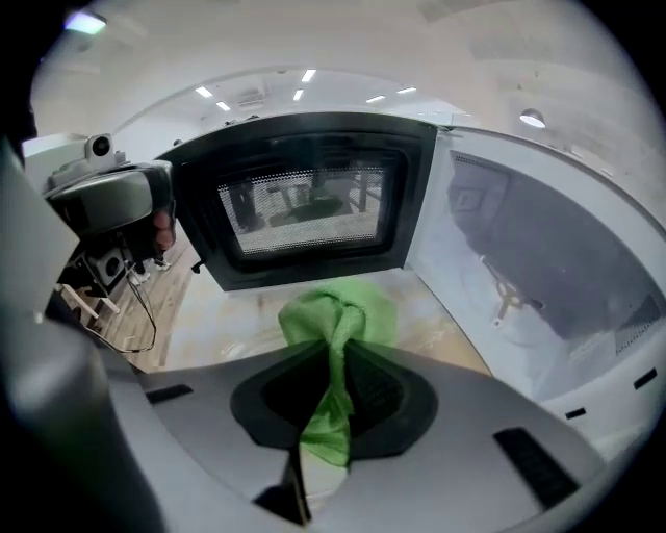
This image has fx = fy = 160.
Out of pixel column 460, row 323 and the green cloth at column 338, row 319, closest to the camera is the green cloth at column 338, row 319.
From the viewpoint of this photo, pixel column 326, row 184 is 19 cm away.
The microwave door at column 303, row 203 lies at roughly 20 cm from the camera.
